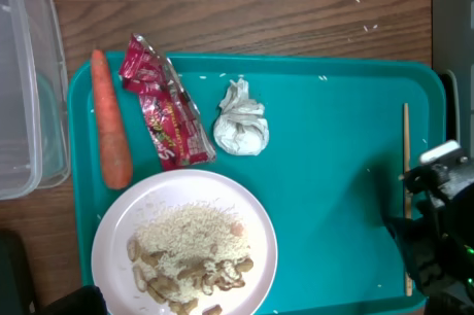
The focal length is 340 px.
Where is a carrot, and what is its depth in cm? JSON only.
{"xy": [112, 140], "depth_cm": 30.9}
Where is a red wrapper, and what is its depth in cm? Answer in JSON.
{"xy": [148, 75], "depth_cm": 29.7}
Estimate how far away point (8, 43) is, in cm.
30.7
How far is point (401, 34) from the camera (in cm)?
39.5
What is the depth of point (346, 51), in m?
0.382
